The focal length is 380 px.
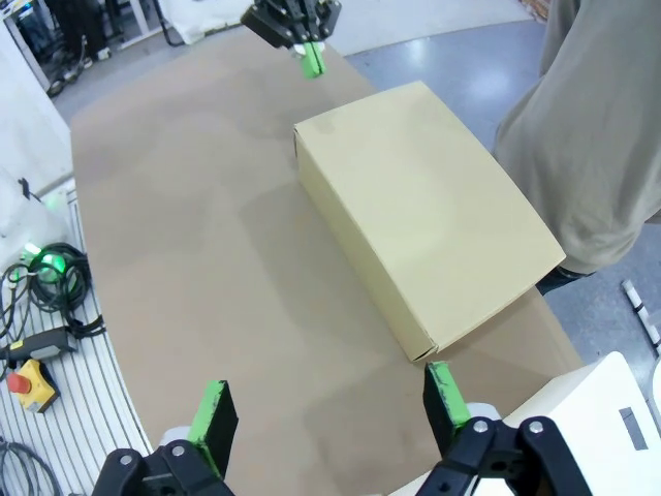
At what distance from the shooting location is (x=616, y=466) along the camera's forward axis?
269 millimetres

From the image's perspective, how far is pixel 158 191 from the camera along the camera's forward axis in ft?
2.05

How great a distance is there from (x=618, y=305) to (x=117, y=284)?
163.0 cm

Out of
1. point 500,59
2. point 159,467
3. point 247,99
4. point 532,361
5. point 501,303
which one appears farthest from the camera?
point 500,59

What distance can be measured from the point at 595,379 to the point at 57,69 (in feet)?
10.89

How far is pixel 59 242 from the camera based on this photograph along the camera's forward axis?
0.65m

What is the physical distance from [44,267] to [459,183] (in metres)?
0.75

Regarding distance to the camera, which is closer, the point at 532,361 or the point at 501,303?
the point at 501,303

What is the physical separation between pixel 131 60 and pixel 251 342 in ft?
7.84

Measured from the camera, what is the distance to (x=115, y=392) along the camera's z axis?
54.3 cm

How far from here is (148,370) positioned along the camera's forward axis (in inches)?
19.56

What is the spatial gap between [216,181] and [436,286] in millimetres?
412

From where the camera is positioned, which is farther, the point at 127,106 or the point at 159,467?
the point at 127,106

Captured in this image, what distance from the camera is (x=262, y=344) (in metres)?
0.49

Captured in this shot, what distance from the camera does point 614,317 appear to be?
1155mm

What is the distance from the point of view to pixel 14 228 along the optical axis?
58.2 cm

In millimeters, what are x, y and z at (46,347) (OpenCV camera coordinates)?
(-500, 158, 535)

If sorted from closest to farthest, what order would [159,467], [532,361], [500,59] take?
[159,467], [532,361], [500,59]

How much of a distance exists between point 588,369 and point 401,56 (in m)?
1.95

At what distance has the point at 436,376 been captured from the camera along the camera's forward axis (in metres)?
0.12

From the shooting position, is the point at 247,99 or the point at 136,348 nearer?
the point at 136,348

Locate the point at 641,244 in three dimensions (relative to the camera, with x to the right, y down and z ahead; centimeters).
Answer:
(138.3, -6.8, 122.4)

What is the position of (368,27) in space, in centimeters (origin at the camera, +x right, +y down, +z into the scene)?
(24.6, -131.5, 184.6)
